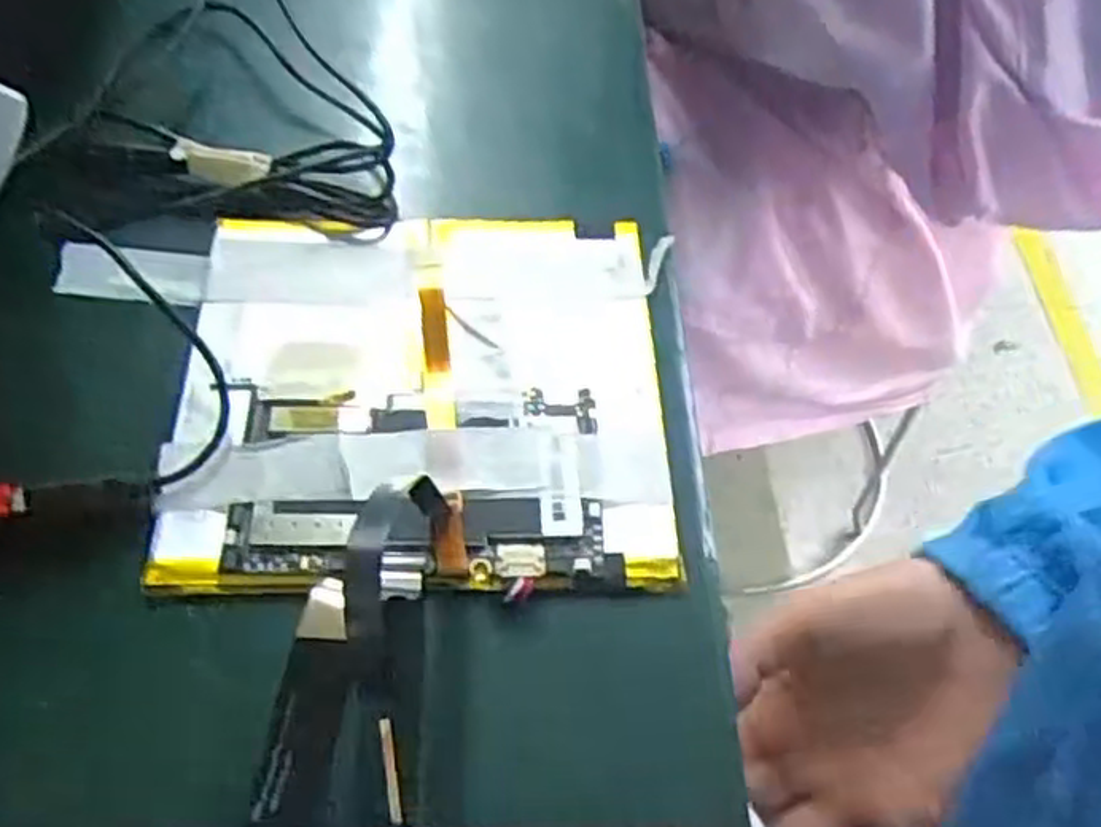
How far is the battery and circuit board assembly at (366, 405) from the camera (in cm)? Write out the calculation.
Opposite edges: (125, 252), (670, 248)
Physical size ≈ 14.8 cm
Size in pixels = √((670 - 125)² + (252 - 248)²) = 545 px
Focal length ≈ 1040 px
Distance = focal length × physical size / size in pixels = 1040 × 14.8 / 545 = 28.2 cm
